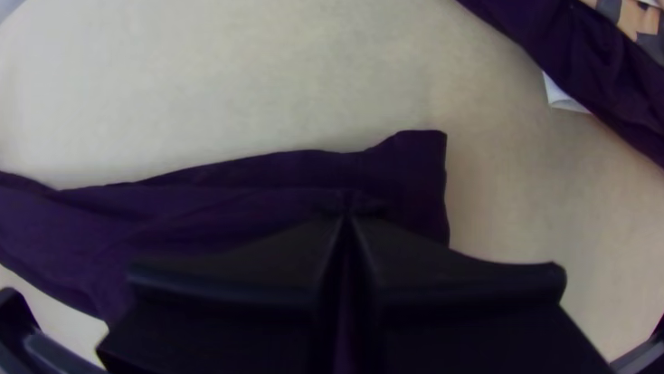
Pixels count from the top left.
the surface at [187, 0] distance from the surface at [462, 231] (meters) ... 0.255
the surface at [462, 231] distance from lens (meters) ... 0.166
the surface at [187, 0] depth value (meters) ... 0.192
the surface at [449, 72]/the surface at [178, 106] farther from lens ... surface at [178, 106]
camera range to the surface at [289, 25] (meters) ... 0.180
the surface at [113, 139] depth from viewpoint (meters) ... 0.201
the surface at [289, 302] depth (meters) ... 0.043
